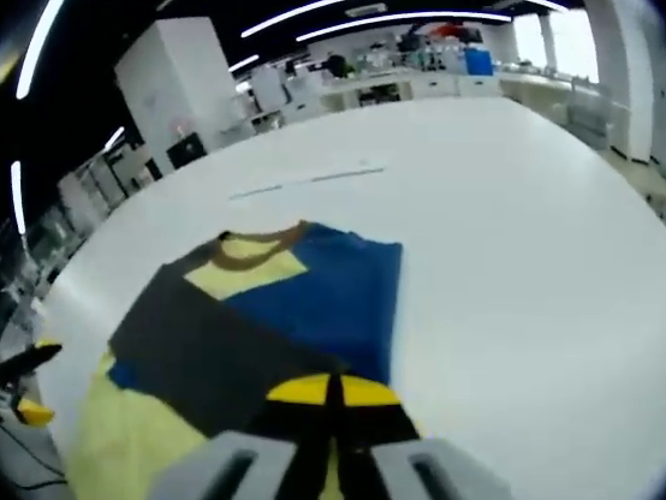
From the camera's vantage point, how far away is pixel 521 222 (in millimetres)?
192

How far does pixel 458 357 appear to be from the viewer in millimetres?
130

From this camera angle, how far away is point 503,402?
0.099m

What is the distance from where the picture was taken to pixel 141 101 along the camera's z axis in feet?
6.576

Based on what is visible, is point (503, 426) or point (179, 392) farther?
point (179, 392)

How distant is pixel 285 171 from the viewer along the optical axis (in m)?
0.458

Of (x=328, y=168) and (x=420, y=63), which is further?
(x=420, y=63)

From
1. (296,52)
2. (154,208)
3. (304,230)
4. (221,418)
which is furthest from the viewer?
(296,52)

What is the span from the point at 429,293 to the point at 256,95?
2.534m

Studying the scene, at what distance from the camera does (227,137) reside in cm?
253.6

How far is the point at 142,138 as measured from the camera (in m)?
2.324

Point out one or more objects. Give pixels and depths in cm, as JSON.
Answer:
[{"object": "garment", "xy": [295, 297], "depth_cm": 20.4}]

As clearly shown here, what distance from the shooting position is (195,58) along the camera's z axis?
200.8 centimetres

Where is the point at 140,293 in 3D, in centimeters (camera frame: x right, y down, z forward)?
(-28.0, 6.2, 28.7)

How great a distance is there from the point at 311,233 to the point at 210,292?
125mm

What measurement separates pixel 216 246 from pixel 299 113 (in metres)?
2.166

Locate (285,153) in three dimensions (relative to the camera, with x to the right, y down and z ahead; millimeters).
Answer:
(-112, -231, 565)

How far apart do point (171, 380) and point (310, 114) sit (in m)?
2.325
